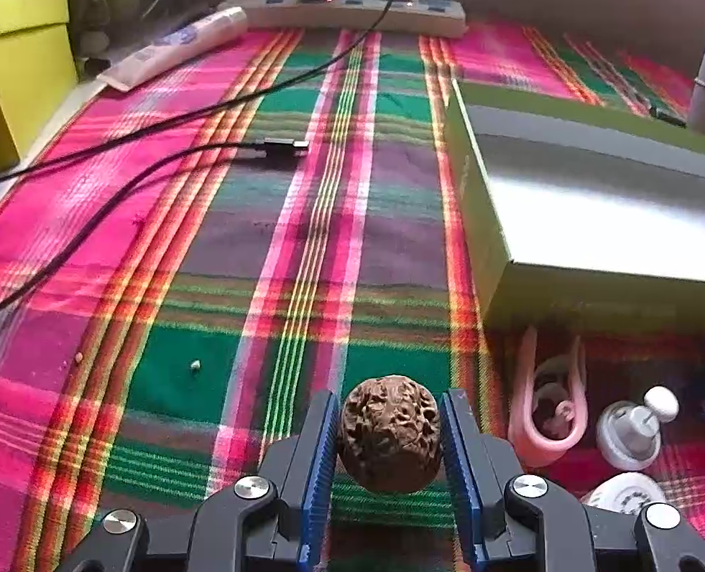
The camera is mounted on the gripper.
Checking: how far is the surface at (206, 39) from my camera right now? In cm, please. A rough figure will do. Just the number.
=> 33
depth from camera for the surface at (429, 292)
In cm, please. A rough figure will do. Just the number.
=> 17
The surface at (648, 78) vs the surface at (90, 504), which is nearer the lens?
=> surface at (90, 504)
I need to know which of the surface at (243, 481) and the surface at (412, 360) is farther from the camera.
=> surface at (412, 360)
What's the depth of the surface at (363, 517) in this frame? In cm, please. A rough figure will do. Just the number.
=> 12
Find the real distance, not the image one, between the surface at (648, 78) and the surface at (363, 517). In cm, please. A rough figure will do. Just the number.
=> 54
